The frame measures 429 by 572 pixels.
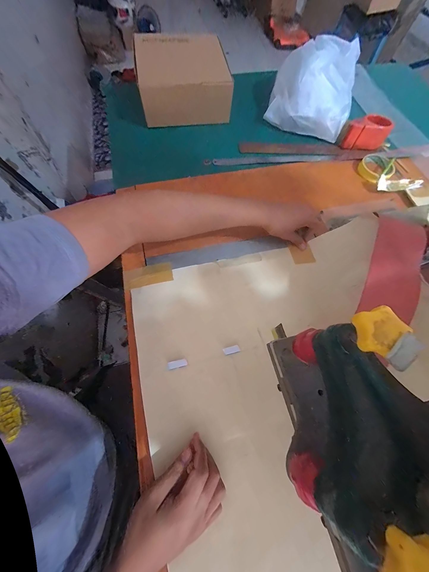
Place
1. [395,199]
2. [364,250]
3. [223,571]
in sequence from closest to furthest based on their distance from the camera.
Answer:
1. [223,571]
2. [364,250]
3. [395,199]

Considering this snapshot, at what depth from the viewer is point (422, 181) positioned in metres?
0.57

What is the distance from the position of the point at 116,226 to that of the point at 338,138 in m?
0.72

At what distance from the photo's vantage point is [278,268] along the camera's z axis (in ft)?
1.49

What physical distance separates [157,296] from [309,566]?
452mm

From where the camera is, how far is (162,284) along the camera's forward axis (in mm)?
427

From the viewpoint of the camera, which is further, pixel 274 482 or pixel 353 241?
pixel 353 241

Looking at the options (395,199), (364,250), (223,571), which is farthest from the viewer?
(395,199)

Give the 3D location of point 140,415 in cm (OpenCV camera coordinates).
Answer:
(-12.3, 21.4, 34.1)

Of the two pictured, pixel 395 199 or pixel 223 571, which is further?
pixel 395 199

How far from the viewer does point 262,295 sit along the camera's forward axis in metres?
0.42

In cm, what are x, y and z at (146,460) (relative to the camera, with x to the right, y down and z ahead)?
(-10.4, 26.7, 31.6)

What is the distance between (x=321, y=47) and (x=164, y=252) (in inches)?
29.43

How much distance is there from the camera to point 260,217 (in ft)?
1.31

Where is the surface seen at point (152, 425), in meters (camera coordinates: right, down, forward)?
(-0.101, 0.228, 0.337)

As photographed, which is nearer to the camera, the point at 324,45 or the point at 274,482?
the point at 274,482

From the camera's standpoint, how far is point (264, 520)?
11.92 inches

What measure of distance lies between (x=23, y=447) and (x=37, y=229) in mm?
234

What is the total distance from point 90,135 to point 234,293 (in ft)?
6.69

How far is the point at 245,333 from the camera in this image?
394 mm

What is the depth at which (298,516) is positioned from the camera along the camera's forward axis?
11.87 inches

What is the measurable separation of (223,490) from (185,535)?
0.201 feet

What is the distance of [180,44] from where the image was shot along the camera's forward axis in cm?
64.3
